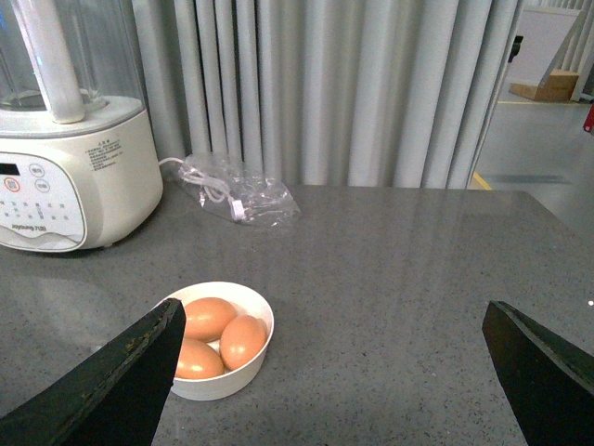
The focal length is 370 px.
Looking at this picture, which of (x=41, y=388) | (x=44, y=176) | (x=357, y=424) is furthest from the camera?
(x=44, y=176)

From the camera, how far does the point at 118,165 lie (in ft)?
1.553

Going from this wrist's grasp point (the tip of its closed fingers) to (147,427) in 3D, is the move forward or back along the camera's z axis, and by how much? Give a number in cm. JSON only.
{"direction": "back", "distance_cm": 1.7}

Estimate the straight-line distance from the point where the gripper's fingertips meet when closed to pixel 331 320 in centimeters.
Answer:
31.4

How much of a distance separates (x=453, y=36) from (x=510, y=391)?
63.3cm

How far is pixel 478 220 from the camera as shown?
1.998 ft

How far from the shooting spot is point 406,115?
2.198 feet

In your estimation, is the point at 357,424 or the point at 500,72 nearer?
the point at 357,424

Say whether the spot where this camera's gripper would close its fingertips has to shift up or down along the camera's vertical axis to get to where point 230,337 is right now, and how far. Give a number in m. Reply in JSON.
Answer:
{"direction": "down", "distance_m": 0.076}

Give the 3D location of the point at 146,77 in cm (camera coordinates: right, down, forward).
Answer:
(-25.2, -24.9, 61.0)

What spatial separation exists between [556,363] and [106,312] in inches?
17.01

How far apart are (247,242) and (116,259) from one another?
177 mm

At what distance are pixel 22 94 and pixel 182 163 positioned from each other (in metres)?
0.267

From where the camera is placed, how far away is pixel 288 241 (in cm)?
54.3

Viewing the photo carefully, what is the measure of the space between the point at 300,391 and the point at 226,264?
212 millimetres

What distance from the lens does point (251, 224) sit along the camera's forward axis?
58.1 cm

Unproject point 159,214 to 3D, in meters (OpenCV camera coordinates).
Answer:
(-0.227, -0.022, 0.604)

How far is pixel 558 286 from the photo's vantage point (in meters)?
0.463

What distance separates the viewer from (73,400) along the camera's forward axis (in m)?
0.064

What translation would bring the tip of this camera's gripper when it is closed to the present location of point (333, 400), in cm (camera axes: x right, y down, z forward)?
(2.3, 12.8, 21.9)

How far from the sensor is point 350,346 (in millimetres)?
373

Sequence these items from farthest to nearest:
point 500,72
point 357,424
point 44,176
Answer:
point 500,72, point 44,176, point 357,424

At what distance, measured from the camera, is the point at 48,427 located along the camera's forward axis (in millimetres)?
58

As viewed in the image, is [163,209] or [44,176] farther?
[163,209]

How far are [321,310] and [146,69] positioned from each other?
0.485 metres

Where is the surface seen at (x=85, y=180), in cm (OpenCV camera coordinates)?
(-25.2, -5.6, 43.7)

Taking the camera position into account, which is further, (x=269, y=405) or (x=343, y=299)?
(x=343, y=299)
